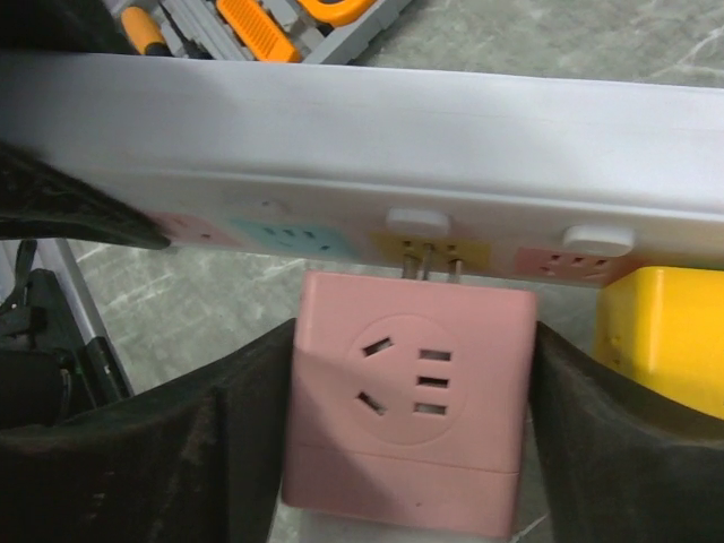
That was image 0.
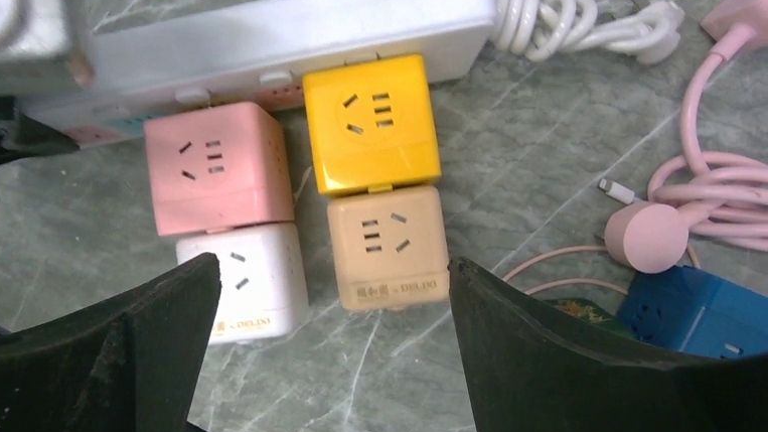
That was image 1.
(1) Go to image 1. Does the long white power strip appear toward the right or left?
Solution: left
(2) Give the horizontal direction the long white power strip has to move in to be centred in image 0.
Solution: left
